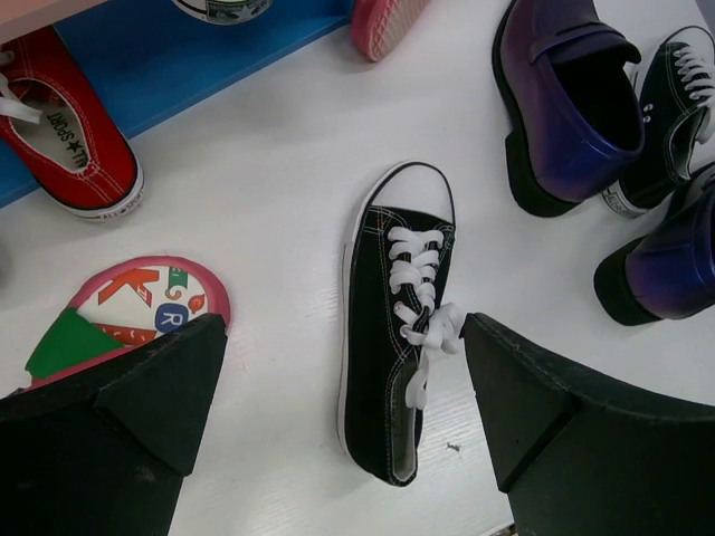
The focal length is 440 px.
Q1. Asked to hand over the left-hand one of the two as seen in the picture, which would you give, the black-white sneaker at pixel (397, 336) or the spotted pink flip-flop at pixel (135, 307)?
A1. the spotted pink flip-flop

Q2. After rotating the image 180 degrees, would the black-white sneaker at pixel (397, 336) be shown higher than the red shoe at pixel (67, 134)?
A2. yes

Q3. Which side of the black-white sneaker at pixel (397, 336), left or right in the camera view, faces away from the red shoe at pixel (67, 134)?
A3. right

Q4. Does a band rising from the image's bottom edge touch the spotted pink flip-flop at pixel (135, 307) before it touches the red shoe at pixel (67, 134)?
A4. yes

